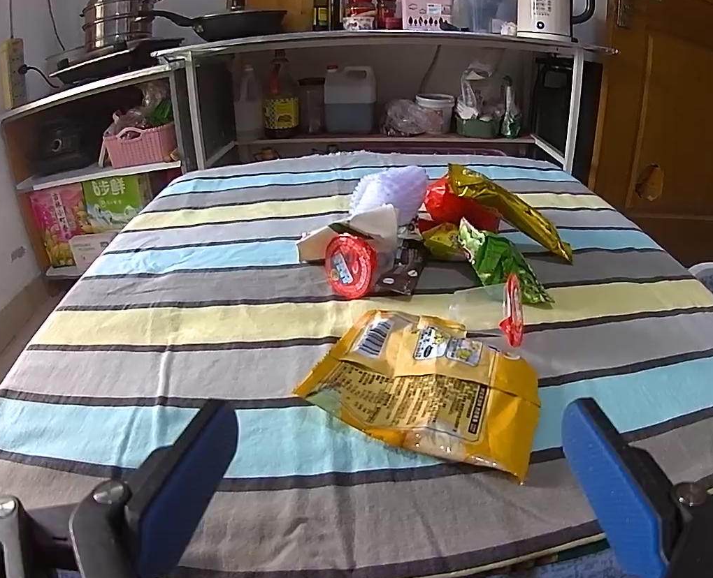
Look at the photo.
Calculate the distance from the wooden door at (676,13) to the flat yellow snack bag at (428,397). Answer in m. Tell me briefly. I get 1.386 metres.
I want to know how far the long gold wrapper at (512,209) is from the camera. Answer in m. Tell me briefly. 0.329 metres or so.
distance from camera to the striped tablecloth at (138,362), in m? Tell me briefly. It's roughly 0.259 metres from the lens.
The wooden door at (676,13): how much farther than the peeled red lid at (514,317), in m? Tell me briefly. 0.560 metres, approximately.
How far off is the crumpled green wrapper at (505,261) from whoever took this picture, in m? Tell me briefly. Roughly 0.300 metres.
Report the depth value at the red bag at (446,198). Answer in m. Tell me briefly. It's 0.324 metres away.
